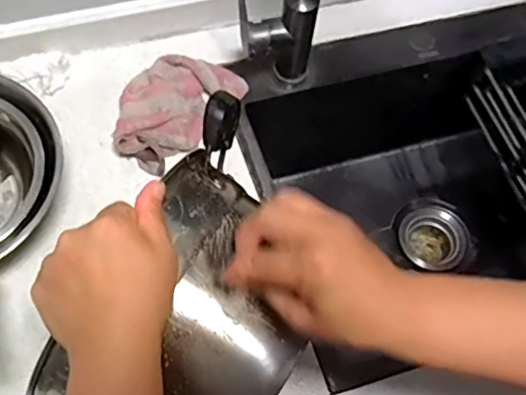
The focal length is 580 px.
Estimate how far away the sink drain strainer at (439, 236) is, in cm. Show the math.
Edge pixels: (397, 236), (471, 236)
Actual size ≈ 12.2 cm
Size in pixels = 471 − 397 = 74 px
Distance from the camera = focal length × actual size ÷ size in pixels = 580 × 12.2 ÷ 74 = 95.6 cm
